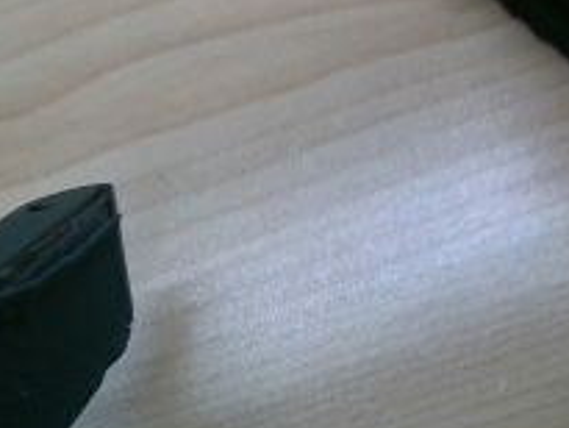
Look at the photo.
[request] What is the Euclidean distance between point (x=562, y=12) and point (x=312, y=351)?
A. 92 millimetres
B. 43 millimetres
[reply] A
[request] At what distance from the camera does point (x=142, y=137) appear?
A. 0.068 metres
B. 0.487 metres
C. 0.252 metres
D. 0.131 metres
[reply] D
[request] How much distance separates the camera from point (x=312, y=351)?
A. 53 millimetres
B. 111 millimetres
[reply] B
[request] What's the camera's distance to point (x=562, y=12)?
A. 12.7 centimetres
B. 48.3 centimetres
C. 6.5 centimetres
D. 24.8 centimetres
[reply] A
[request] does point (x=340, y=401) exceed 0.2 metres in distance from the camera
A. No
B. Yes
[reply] A
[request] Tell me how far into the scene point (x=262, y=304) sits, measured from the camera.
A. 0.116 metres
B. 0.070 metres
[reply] A
